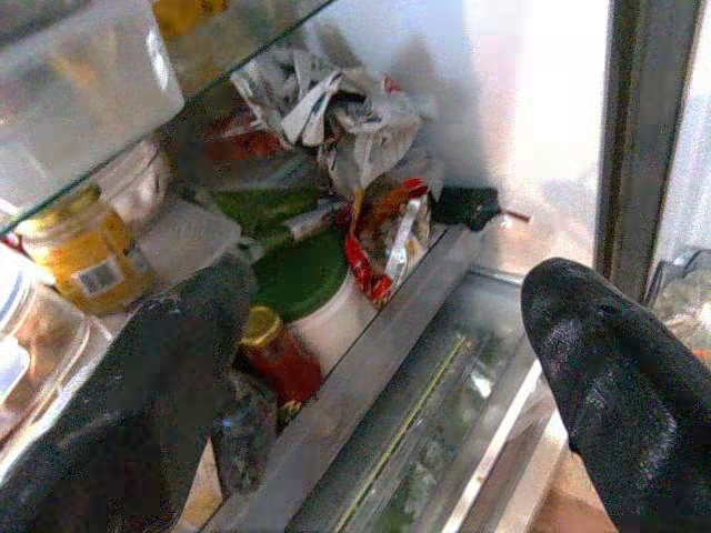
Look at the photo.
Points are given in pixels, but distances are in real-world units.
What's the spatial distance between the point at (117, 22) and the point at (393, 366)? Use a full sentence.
A straight line from the point at (117, 22) to the point at (393, 366) would be 40.5 centimetres long.
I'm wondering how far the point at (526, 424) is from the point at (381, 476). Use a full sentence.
The actual distance between the point at (381, 476) and the point at (526, 424) is close to 15.4 centimetres.
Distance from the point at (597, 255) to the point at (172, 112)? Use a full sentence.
In the real scene, the point at (172, 112) and the point at (597, 255) are separated by 40.3 centimetres, point to point.
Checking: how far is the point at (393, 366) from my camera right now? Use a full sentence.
The camera is separated from the point at (393, 366) by 50.6 centimetres.
